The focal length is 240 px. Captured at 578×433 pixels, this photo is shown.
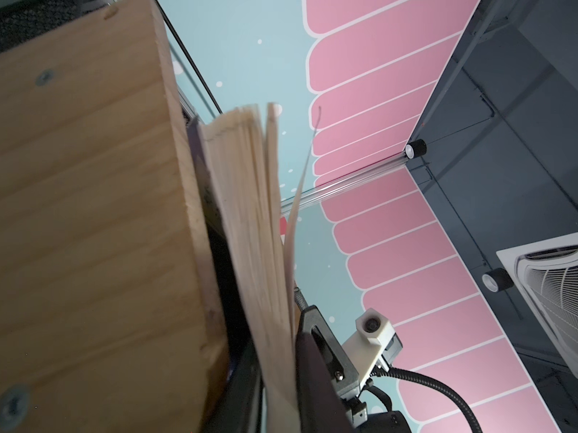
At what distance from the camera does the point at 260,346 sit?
7.6cm

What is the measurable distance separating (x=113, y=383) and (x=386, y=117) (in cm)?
67.8

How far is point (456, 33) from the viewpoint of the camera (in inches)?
18.10

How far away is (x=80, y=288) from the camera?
7.2 cm

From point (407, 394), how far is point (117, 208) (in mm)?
806

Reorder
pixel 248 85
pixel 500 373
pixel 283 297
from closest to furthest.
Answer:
1. pixel 283 297
2. pixel 248 85
3. pixel 500 373

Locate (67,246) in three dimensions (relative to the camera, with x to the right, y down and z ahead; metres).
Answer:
(-0.074, 0.009, 0.077)

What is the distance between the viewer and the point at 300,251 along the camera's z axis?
0.796 metres

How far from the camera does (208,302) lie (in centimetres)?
6.9

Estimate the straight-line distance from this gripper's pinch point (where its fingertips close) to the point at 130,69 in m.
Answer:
0.127

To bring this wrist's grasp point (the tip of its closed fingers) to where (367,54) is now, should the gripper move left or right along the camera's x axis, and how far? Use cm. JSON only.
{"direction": "right", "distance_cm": 14.0}

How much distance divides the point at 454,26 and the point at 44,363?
63.5 centimetres

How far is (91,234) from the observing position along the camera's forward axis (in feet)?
0.254

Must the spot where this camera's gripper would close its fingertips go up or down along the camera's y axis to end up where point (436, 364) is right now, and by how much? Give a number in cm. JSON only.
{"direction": "down", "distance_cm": 31.4}

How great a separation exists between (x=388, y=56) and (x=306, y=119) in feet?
0.580

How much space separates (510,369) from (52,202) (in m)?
0.924

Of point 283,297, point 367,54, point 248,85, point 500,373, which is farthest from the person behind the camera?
point 500,373

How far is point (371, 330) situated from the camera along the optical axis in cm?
28.3

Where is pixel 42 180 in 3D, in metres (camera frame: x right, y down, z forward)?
(-0.095, -0.013, 0.088)

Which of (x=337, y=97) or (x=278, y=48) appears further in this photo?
(x=337, y=97)

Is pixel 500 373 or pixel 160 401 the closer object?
pixel 160 401

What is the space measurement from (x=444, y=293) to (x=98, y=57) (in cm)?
84.1

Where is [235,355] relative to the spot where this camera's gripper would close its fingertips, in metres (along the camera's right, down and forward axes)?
(-0.012, -0.006, -0.016)

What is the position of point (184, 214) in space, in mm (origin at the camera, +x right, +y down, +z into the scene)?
(-33, -1, 75)

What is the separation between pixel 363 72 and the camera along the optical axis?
45.2cm

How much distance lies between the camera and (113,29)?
4.49 inches

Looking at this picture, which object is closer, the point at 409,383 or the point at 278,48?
the point at 278,48
